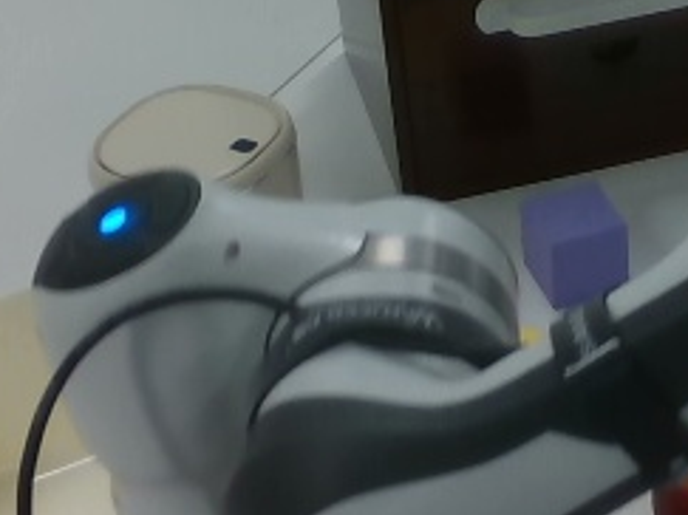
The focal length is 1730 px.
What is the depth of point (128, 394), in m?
0.622
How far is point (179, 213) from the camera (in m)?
0.619
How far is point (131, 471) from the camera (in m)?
0.644
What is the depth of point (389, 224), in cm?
64.2
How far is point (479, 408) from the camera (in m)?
0.544
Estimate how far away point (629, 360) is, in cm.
52.9
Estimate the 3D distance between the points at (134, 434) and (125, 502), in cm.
5.2
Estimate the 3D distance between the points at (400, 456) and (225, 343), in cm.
11.2
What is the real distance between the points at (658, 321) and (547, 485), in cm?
6.5
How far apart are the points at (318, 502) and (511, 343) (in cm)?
11.0
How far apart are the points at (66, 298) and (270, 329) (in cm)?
7.6
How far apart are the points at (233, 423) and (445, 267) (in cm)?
9.9
